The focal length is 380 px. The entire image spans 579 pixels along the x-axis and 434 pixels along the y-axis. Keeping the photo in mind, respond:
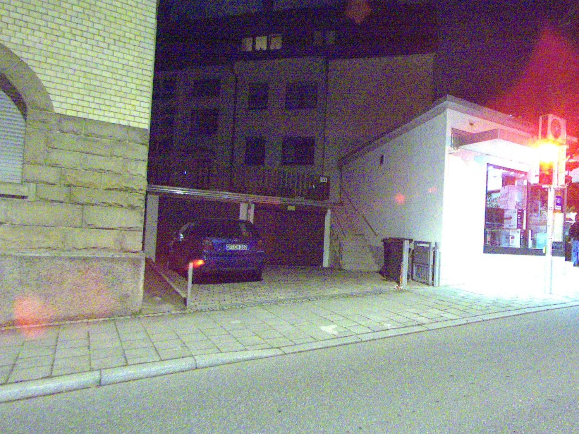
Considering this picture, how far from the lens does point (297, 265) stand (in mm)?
12594

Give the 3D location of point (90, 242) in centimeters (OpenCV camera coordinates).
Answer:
(-273, 34, 548)

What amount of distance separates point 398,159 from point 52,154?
8515 mm

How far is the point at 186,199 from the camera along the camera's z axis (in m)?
12.5

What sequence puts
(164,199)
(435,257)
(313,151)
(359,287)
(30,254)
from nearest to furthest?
(30,254) < (359,287) < (435,257) < (164,199) < (313,151)

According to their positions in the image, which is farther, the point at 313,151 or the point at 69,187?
the point at 313,151

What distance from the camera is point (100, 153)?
220 inches

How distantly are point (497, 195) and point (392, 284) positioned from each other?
5.21m

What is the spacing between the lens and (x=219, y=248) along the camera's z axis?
26.6 ft

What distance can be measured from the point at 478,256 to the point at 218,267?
6.37m

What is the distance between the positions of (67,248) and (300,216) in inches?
347

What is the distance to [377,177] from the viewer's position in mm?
12480

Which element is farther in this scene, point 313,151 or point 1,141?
point 313,151

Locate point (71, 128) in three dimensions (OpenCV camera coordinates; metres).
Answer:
(-2.95, -1.16, 5.42)

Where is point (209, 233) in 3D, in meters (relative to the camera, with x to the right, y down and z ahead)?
(-1.66, 0.33, 8.15)

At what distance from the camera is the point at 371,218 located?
12.8 m

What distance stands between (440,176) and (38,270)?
785 centimetres

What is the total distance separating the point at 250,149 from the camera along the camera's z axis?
22.8 meters

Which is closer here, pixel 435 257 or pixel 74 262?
pixel 74 262

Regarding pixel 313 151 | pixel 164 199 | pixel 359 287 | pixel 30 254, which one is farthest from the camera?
pixel 313 151

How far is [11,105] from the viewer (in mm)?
5323

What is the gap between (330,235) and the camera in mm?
13391

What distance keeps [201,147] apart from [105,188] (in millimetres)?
13948
